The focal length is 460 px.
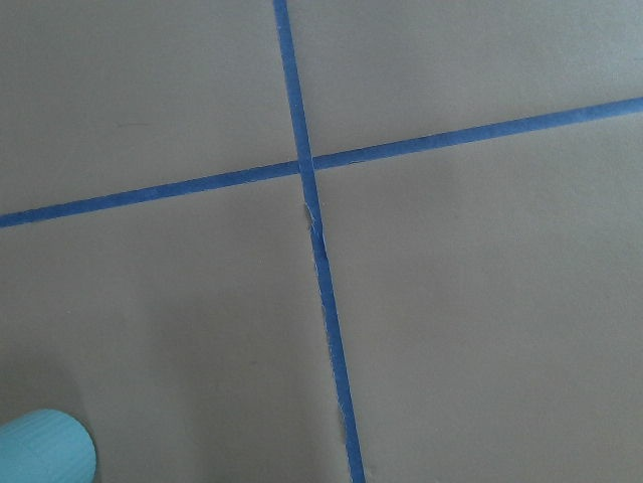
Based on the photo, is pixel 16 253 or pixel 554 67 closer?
pixel 554 67

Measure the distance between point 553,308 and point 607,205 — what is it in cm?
8.3

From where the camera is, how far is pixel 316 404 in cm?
34.2

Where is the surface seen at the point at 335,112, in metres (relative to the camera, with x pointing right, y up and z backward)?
(0.009, 0.095, -0.346)

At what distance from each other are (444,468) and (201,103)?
324 mm

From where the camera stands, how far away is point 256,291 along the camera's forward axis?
347 millimetres

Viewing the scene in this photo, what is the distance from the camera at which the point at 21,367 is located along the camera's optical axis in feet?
1.176

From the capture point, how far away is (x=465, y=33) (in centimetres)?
34.1

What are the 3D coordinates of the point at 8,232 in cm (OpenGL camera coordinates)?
(-24.5, 0.5, -36.1)

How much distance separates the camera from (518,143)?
0.337 metres

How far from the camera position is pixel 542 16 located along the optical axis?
33.8 centimetres

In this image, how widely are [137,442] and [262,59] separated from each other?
0.304 metres

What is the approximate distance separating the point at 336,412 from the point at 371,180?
0.172 meters

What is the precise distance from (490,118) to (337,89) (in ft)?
0.376

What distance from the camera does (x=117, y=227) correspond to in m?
0.355

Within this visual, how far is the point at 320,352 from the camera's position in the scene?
34.3cm

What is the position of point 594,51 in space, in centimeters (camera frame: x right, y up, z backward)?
(19.7, 13.6, -33.5)

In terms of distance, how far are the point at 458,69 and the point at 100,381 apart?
356 millimetres

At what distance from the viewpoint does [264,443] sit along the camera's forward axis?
13.55 inches

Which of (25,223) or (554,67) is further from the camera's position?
(25,223)
